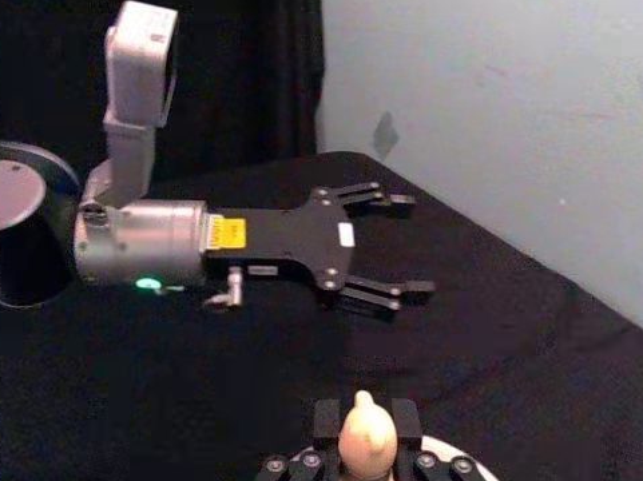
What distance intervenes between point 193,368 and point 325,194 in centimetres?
18.1

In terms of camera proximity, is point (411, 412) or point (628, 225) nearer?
point (411, 412)

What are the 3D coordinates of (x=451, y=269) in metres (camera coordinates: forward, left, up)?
(0.555, -0.138, -0.031)

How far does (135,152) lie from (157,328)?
24.6cm

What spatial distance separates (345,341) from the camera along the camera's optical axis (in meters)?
0.46

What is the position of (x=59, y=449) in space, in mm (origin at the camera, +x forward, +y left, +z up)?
(355, 176, -141)

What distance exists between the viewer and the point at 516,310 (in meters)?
0.49

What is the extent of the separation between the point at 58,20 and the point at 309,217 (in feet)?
2.10

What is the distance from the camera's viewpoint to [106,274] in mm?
324

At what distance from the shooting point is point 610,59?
0.45 metres

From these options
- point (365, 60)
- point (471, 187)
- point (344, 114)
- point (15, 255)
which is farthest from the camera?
point (344, 114)

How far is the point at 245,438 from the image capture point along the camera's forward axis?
36.7 centimetres

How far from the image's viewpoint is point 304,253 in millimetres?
339

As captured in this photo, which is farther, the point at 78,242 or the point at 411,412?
the point at 78,242

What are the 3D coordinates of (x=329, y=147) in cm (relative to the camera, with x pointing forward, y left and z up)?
(97.8, -1.6, 17.2)

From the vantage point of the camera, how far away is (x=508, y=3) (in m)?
0.53

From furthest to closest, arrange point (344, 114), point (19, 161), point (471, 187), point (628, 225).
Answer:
point (344, 114) > point (471, 187) > point (628, 225) > point (19, 161)

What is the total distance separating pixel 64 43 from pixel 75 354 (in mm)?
556

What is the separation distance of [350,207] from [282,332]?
150 millimetres

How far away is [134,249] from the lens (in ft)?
1.05

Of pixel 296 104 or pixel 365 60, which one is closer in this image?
pixel 365 60

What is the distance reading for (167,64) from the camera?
9.17 inches

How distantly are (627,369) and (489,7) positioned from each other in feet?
1.27
